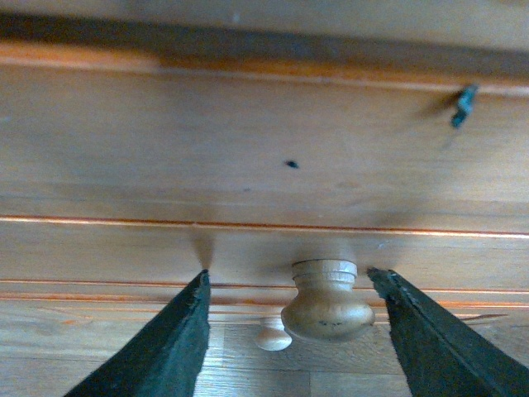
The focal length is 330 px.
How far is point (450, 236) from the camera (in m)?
0.075
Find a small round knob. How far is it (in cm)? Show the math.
Pixel: (326, 313)
Edges: (327, 260), (327, 341)
Span in the image = 341 - 260 = 81 px
True span: about 2.1 cm
Depth = focal length * true span / span in the image = 330 * 2.1 / 81 = 8.6 cm
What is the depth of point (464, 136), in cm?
4.5
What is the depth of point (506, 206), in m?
0.061
